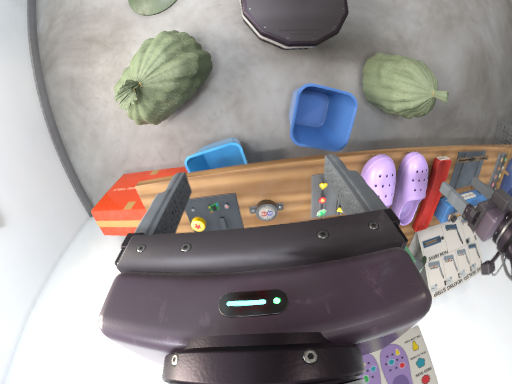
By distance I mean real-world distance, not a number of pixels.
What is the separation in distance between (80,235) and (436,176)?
228.1cm

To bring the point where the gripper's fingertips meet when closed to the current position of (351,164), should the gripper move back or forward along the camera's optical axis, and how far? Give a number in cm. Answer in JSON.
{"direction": "forward", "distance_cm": 35.0}

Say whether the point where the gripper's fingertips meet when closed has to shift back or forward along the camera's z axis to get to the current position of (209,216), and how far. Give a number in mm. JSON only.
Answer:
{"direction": "forward", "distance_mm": 429}

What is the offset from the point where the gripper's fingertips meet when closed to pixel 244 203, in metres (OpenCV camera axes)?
(-0.032, 0.046, 0.412)

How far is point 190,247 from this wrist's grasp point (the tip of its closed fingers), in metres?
0.100

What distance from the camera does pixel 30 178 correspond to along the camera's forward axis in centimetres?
86.3

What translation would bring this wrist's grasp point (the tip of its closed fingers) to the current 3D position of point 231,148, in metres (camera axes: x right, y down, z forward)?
(-0.158, -0.267, 1.155)

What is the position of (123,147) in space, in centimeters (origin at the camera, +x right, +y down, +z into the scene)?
(-96.3, -32.3, 127.5)

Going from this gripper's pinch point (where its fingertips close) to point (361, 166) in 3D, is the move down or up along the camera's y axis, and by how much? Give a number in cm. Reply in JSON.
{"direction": "up", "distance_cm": 5.5}

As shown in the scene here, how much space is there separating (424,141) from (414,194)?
4.222ft

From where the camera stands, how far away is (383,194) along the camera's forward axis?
1.570 feet

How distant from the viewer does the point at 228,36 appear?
936mm

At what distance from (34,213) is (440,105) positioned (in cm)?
320.6

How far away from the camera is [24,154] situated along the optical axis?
0.799 meters

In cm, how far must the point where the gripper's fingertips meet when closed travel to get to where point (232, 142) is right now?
93.3

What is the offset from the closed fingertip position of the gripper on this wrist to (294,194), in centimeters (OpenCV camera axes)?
(10.6, 2.1, 39.9)

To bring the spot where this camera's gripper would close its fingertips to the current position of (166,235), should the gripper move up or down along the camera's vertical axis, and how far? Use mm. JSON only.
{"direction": "down", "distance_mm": 33}

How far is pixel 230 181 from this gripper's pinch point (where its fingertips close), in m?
0.378

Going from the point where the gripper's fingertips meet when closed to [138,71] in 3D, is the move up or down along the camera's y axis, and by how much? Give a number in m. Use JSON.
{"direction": "up", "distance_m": 0.524}

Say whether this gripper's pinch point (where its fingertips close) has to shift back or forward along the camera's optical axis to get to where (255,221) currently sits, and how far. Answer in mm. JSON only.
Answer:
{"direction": "forward", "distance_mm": 448}
